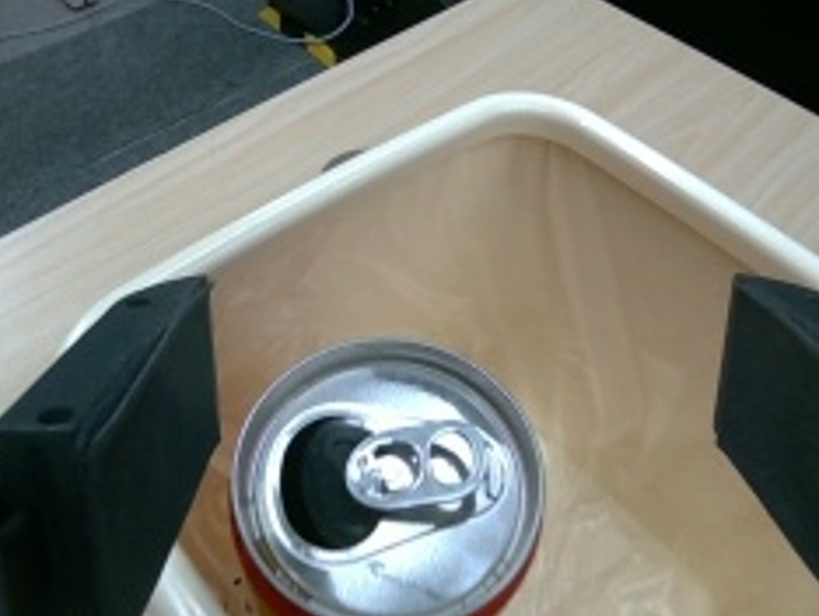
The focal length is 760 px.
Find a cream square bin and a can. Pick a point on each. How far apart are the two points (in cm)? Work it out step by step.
Cream square bin: at (512, 239), depth ≈ 23.4 cm
Can: at (390, 481), depth ≈ 13.1 cm
Difference across the image ≈ 5.8 cm
Depth difference = 23.4 - 13.1 = 10.3 cm
Distance = sqrt(difference across the image^2 + depth difference^2) = sqrt(5.8^2 + 10.3^2) = 11.8 cm
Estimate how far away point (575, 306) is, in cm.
24.2
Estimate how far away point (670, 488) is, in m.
0.254
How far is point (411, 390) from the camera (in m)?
0.142
